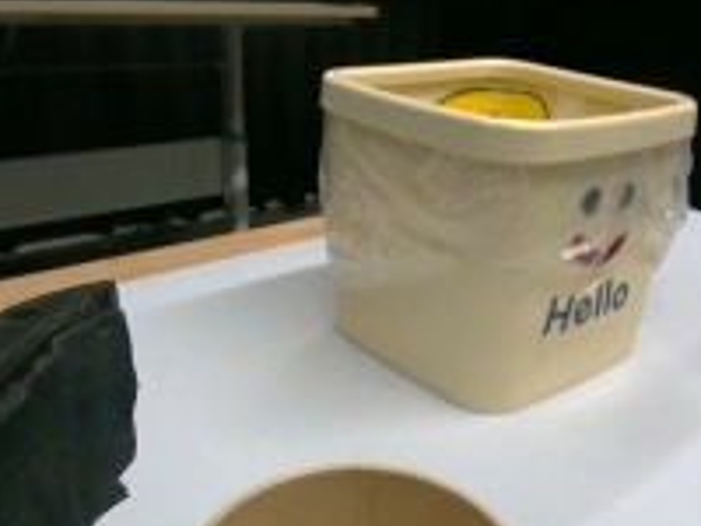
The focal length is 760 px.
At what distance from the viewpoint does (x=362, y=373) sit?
413 mm

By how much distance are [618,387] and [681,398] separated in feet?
0.109

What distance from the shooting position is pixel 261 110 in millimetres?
2376

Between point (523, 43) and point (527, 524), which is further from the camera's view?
point (523, 43)

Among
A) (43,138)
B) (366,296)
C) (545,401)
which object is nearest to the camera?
(545,401)

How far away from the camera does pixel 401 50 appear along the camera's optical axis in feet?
7.011

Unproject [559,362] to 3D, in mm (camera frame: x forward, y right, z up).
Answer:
(382, 108, -51)

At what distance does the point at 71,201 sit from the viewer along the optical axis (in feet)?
6.465

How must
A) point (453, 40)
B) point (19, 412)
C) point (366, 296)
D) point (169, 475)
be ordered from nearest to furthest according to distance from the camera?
point (19, 412) → point (169, 475) → point (366, 296) → point (453, 40)

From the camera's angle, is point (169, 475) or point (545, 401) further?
point (545, 401)

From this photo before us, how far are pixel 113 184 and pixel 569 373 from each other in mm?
1788

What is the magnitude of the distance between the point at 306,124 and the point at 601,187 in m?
2.167

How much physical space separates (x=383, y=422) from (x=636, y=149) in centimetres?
17.9

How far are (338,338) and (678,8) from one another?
37.39 inches

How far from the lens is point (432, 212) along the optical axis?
35.4cm

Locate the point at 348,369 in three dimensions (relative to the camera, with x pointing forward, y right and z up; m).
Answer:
(0.416, 0.000, -0.058)

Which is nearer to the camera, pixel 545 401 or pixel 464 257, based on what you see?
pixel 464 257

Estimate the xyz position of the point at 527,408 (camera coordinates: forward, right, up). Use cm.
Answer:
(37.8, 9.0, -7.4)

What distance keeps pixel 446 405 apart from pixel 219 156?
1841 millimetres

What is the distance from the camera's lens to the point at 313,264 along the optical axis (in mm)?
561

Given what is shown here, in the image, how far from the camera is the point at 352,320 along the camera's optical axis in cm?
44.0

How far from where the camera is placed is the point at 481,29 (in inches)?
68.70

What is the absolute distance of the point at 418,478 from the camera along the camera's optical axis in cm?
19.3
